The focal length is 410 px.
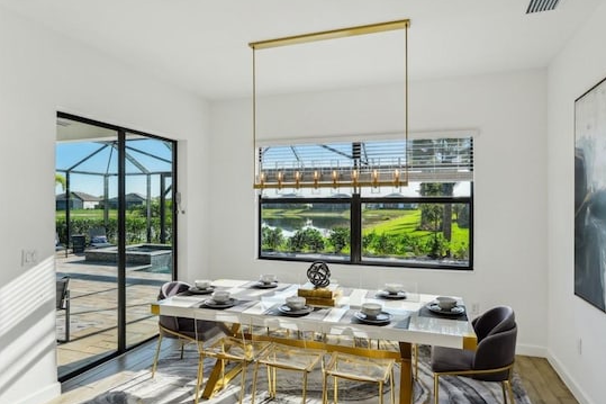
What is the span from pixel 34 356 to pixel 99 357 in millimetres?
801

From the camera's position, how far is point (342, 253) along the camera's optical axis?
4.78 metres

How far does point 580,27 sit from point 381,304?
8.39ft

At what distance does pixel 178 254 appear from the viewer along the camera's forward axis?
476cm

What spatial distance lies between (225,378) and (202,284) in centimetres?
77

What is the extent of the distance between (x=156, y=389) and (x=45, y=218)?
1.57 metres

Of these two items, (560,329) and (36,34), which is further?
(560,329)

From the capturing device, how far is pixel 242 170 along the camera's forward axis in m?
5.06

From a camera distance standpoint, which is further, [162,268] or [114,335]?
[162,268]

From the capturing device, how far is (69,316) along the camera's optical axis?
3381mm

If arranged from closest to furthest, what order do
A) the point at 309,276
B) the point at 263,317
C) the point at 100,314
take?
the point at 263,317 → the point at 309,276 → the point at 100,314

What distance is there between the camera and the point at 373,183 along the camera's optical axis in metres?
3.04

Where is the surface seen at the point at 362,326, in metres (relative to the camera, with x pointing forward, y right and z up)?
(2.44, 0.36, -0.75)

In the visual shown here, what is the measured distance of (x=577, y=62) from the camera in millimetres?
3201

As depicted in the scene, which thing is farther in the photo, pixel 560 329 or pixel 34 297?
pixel 560 329

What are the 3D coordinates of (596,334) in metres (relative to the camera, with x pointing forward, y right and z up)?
(2.79, 2.00, -0.91)

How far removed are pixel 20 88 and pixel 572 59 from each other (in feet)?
13.8

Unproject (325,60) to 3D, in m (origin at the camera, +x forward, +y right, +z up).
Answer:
(3.76, 0.20, 1.31)

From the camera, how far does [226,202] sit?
512 cm

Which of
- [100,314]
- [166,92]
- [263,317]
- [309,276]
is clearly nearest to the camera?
[263,317]

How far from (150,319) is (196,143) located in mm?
2090

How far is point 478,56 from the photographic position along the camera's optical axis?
3.69 m

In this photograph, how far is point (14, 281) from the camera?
108 inches
